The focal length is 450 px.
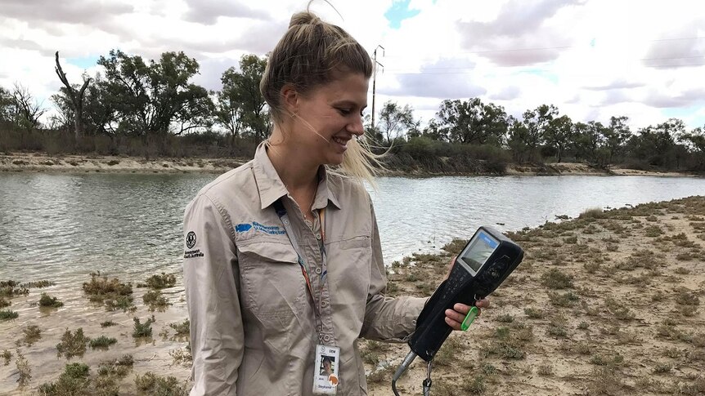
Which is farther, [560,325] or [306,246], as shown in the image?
[560,325]

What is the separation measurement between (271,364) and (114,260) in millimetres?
11187

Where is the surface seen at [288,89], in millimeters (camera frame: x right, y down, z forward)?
(-247, -418, 1741)

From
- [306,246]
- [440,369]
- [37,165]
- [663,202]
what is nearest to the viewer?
[306,246]

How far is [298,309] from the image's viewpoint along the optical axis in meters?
1.61

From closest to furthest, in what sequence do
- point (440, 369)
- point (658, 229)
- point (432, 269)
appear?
point (440, 369)
point (432, 269)
point (658, 229)

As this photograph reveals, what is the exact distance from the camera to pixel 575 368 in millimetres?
5488

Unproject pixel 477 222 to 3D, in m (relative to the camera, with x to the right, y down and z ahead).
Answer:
(5.69, 1.12, 20.66)

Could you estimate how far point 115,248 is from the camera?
12.5 metres

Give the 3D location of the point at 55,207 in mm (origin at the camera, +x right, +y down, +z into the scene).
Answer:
(-12267, 405, 18688)

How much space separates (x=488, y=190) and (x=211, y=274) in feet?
135

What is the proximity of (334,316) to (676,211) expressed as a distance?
27.0m

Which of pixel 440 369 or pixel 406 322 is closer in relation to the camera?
pixel 406 322

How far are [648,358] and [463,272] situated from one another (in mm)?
5194

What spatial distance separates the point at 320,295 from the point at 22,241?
14.3 meters

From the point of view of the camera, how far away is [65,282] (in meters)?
9.26

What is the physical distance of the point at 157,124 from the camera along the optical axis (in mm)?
59062

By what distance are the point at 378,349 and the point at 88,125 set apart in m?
61.4

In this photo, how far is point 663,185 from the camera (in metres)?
59.4

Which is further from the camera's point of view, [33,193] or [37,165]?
[37,165]

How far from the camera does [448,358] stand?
5.72 meters

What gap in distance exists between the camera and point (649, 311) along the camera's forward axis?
752cm

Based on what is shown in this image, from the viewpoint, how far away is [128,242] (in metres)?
13.4
